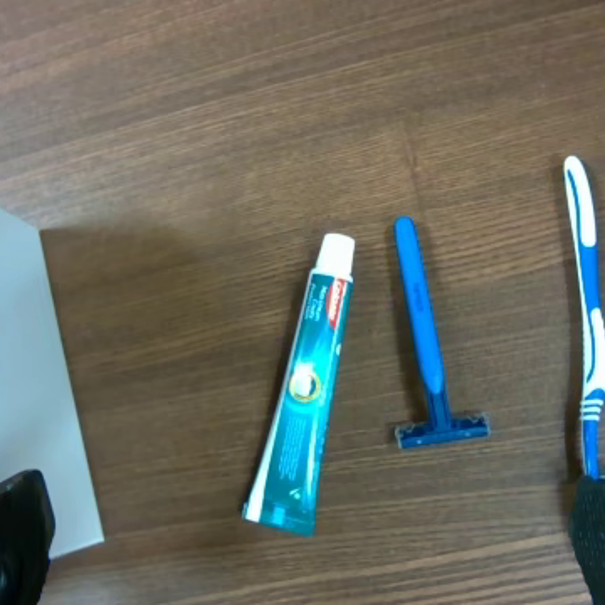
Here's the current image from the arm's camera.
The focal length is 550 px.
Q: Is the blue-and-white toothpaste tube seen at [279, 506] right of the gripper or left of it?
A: Left
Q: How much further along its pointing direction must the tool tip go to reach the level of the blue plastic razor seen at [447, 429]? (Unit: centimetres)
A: About 12.9 cm
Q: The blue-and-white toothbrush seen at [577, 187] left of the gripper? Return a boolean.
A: False
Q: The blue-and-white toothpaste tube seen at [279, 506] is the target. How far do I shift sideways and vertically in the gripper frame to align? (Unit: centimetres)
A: 2.2 cm to the left and 12.3 cm down
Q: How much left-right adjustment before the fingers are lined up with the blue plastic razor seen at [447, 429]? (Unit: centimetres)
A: 5.5 cm to the right
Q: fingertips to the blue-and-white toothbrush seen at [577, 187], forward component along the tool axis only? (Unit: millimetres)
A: About 195 mm
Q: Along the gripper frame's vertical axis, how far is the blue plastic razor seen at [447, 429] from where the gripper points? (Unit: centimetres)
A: 8.4 cm down
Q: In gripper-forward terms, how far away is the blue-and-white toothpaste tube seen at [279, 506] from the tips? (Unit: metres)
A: About 0.121 m
